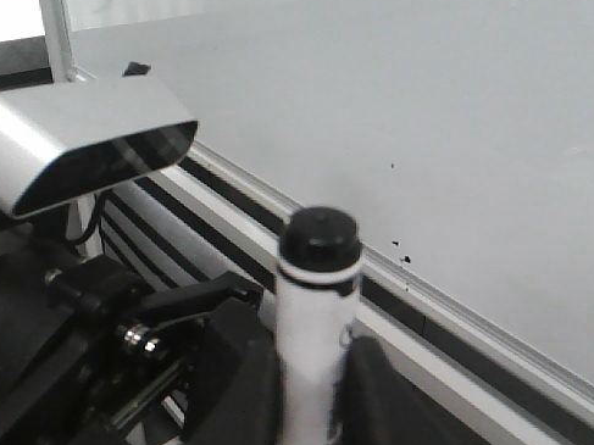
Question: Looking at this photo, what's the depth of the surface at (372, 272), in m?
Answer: 0.369 meters

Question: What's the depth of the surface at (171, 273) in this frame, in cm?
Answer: 63.2 centimeters

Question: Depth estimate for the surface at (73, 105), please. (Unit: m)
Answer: 0.161 meters

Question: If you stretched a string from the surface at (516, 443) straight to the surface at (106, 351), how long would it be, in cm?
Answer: 24.0 centimeters

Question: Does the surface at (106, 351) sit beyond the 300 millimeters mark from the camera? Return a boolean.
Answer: false

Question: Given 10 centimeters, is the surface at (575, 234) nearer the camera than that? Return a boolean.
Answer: false

